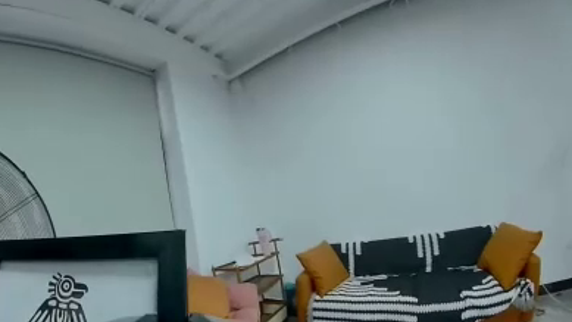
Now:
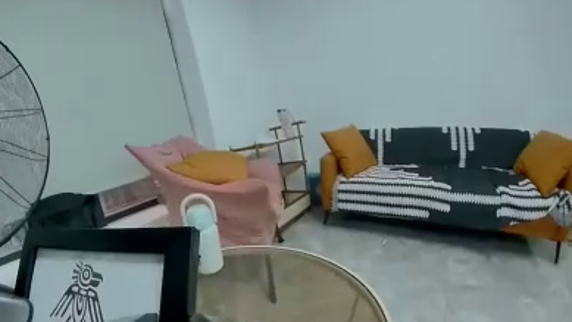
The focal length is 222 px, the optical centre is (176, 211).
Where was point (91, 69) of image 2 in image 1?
[90, 184]
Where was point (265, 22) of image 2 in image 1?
[248, 143]
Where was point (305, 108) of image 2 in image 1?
[282, 228]
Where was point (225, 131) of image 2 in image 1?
[209, 251]
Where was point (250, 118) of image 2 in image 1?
[232, 238]
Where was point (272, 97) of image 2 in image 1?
[252, 213]
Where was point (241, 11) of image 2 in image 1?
[229, 133]
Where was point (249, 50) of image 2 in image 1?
[233, 171]
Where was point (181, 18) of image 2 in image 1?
[176, 142]
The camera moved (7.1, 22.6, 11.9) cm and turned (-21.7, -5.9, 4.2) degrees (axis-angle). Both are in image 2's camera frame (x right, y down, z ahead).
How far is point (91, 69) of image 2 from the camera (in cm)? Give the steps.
In image 1: (90, 184)
Lens distortion: too large to triangulate
Depth by eye: about 124.4 cm
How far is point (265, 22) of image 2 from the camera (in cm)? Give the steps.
In image 1: (248, 143)
Lens distortion: too large to triangulate
Depth by eye: about 176.0 cm
